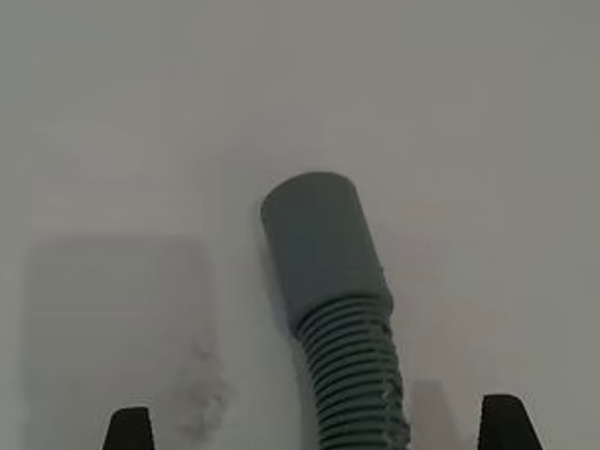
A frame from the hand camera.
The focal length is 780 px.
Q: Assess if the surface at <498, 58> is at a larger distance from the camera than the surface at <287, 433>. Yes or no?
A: yes
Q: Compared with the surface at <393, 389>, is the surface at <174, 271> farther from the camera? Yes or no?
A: yes
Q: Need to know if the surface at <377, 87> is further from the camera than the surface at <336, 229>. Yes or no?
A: yes
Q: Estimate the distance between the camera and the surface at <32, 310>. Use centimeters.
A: 21.9 cm from the camera.
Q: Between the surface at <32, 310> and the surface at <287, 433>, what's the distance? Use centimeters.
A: About 8.0 cm apart.
